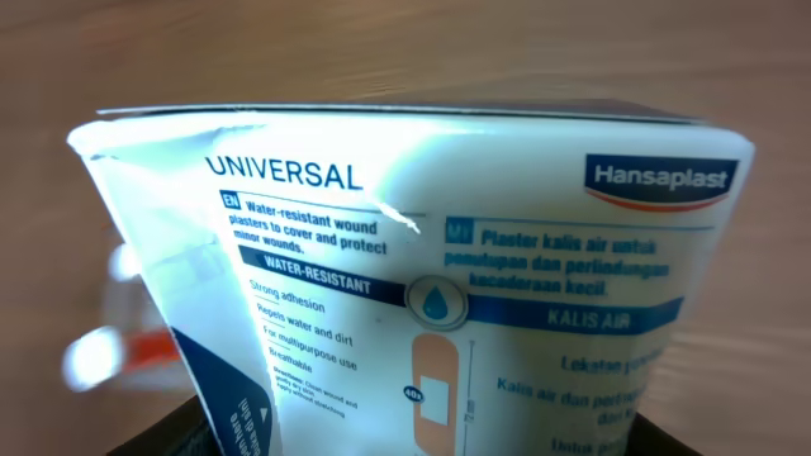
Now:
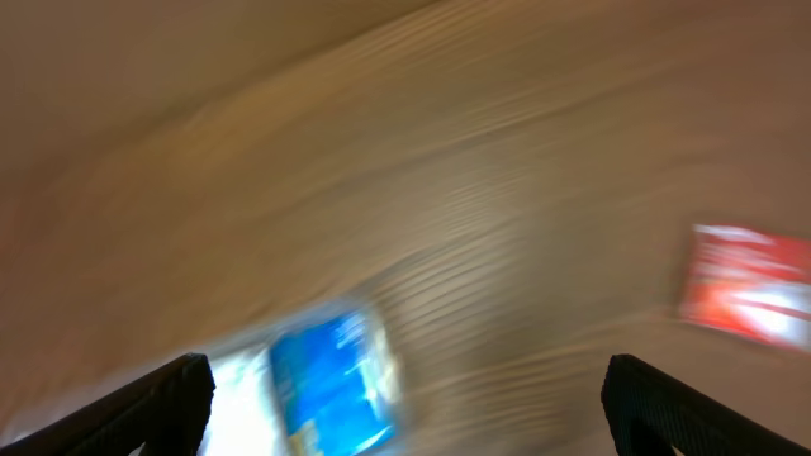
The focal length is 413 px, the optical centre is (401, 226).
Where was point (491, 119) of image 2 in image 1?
[724, 56]
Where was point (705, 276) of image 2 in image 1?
out of view
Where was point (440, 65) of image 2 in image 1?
out of view
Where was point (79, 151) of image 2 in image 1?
out of view
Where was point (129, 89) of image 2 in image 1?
out of view
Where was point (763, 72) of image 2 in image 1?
out of view
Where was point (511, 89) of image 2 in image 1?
[766, 25]
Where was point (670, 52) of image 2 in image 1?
out of view
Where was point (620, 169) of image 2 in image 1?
out of view
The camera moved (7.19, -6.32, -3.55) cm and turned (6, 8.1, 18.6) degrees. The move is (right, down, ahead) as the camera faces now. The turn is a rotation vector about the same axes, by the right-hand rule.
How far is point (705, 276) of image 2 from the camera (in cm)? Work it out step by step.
Match in image 1: out of view, so can't triangulate
Depth by eye ≈ 34.6 cm
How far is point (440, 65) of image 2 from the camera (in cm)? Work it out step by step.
Match in image 1: out of view, so can't triangulate
Depth by eye ≈ 43.6 cm
